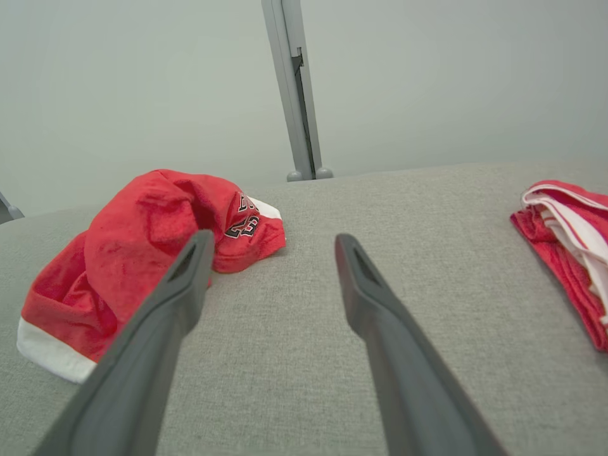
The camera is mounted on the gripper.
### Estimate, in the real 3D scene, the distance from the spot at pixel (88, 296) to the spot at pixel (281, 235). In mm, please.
roughly 163 mm

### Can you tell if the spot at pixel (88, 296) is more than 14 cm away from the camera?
yep

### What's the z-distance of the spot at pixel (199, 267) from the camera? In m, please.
roughly 0.088 m

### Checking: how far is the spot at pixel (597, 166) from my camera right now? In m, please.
roughly 0.370 m

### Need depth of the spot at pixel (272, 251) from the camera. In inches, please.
roughly 11.5 in

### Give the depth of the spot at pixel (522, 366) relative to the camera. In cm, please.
roughly 19.1 cm

